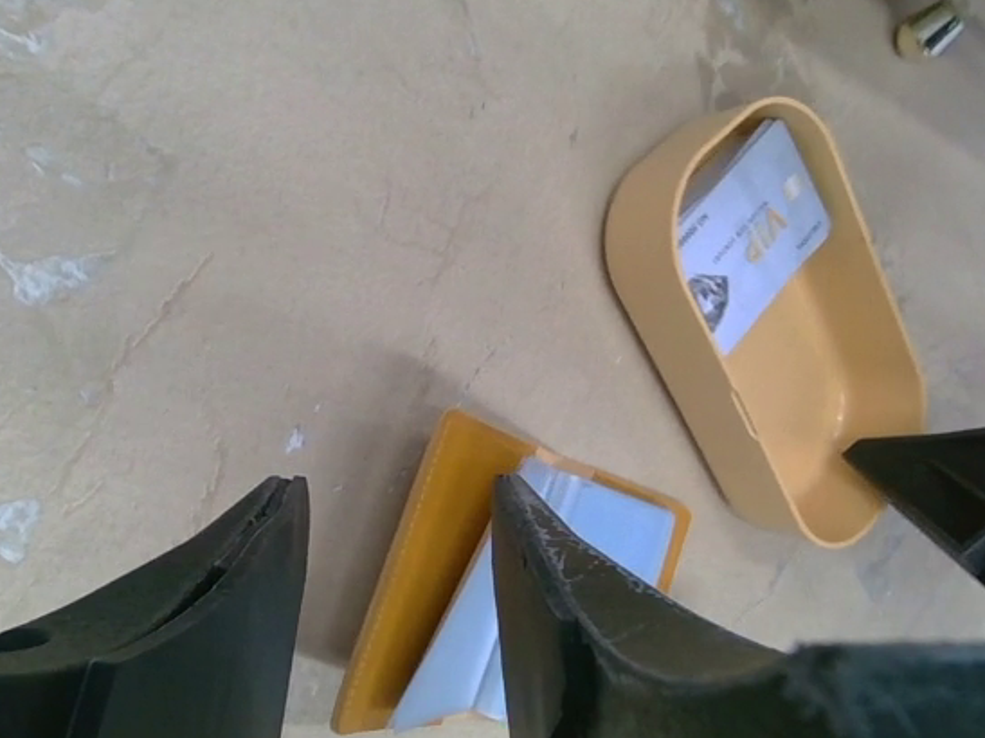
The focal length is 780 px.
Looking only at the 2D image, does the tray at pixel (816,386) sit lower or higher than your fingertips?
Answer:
higher
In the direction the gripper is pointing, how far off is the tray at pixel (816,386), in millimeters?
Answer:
163
